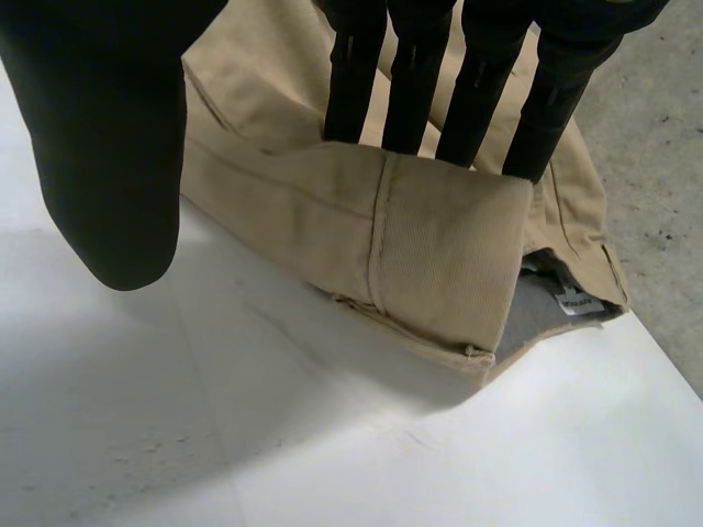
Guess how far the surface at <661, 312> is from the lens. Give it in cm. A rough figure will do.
50 cm
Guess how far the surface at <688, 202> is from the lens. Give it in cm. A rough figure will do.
48 cm
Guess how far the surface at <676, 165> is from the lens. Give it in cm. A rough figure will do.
48 cm
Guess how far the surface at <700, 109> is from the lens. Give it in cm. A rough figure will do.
47 cm
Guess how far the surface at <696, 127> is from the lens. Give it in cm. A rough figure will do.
47 cm
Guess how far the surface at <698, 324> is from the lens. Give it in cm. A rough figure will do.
47 cm
